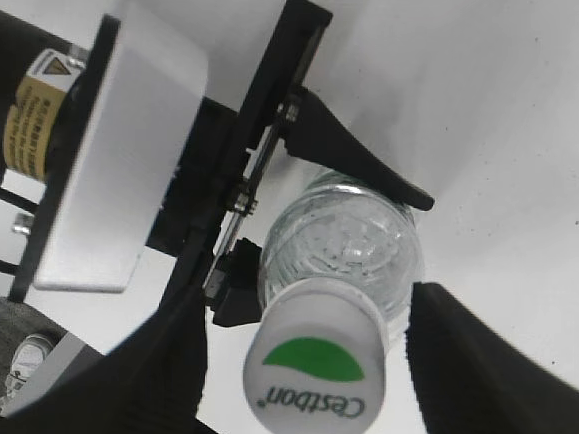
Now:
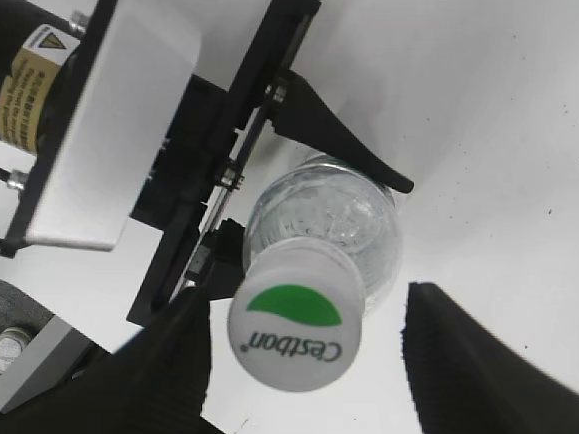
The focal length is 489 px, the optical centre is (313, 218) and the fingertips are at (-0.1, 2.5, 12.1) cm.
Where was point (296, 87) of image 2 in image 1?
[308, 104]
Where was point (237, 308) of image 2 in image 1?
[253, 362]
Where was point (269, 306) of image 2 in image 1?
[286, 360]
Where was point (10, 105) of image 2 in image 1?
[17, 135]
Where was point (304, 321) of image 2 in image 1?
[323, 375]
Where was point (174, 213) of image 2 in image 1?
[187, 241]
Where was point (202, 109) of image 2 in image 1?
[212, 133]
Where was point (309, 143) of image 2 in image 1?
[322, 162]
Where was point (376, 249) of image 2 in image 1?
[395, 266]
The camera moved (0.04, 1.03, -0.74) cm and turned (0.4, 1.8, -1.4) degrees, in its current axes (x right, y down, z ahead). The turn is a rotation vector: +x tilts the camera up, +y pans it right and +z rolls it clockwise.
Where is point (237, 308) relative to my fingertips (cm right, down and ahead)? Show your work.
In image 1: (253, 362)
Lens distortion: small
Without the rotation = (253, 362) rotated by (-0.4, -1.8, 1.4) degrees = (234, 365)
Disparity in y = 365 - 308 = 57 px
Pixels from centre = 365 - 218 = 147 px
Depth = (focal length · move down - pixels from centre · move ahead) / disparity = (489 · 1.03 - 147 · (-0.74)) / 57 = (503.67 - (-108.78)) / 57 = 612.45 / 57 = 10.7 cm
Right of the camera = (x - centre x) · depth / focal length = (237 - 313) · 10.7 / 489 = -1.7 cm
Down from the camera = (y - centre y) · depth / focal length = (308 - 218) · 10.7 / 489 = 2.0 cm
Offset = (right, down, depth) - fingertips = (-1.7, 2.0, 10.7) - (-0.1, 2.5, 12.1) = (-1.6, -0.5, -1.4) cm
Is that point where the fingertips would close? maybe
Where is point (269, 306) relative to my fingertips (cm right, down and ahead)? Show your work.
In image 1: (286, 360)
Lens distortion: small
Without the rotation = (286, 360) rotated by (-0.4, -1.8, 1.4) degrees = (267, 363)
Disparity in y = 363 - 306 = 57 px
Pixels from centre = 363 - 218 = 145 px
Depth = (focal length · move down - pixels from centre · move ahead) / disparity = (489 · 1.03 - 145 · (-0.74)) / 57 = (503.67 - (-107.3)) / 57 = 610.97 / 57 = 10.7 cm
Right of the camera = (x - centre x) · depth / focal length = (269 - 313) · 10.7 / 489 = -1.0 cm
Down from the camera = (y - centre y) · depth / focal length = (306 - 218) · 10.7 / 489 = 1.9 cm
Offset = (right, down, depth) - fingertips = (-1.0, 1.9, 10.7) - (-0.1, 2.5, 12.1) = (-0.9, -0.6, -1.4) cm
Is that point where the fingertips would close? maybe
